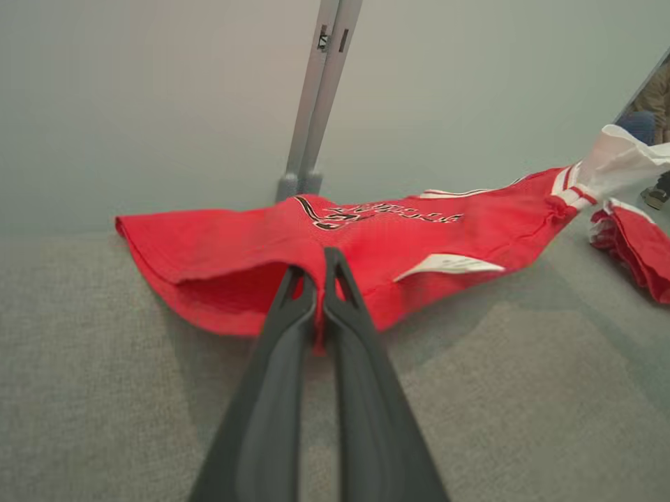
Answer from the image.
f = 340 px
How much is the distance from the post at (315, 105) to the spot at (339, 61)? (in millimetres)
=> 78 mm
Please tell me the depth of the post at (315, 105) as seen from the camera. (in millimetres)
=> 564 mm
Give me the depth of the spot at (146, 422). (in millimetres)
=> 166 mm
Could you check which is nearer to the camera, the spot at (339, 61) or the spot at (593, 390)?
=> The spot at (593, 390)
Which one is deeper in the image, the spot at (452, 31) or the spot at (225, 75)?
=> The spot at (452, 31)
